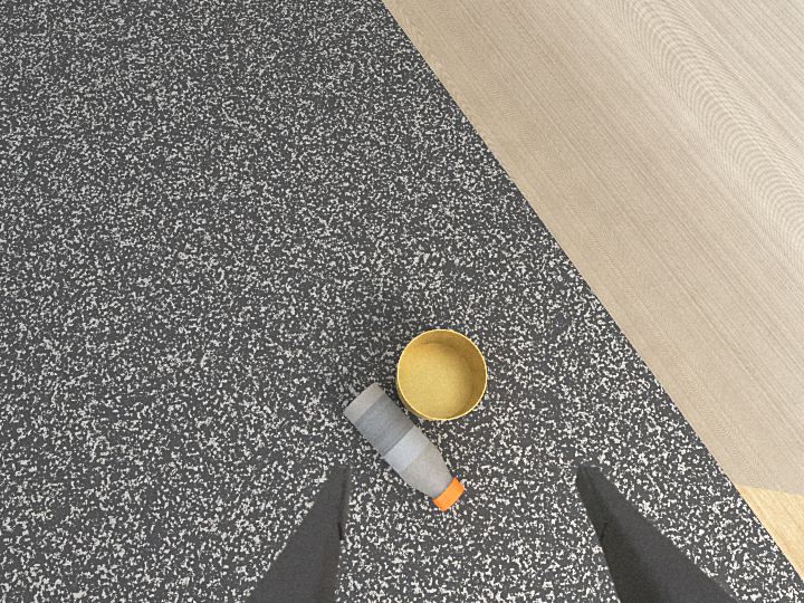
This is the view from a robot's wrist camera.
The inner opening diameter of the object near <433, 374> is 8.0 centimetres.
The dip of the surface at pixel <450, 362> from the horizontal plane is 0°.
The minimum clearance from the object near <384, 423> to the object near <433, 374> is 0.6 centimetres.
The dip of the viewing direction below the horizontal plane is 74°.
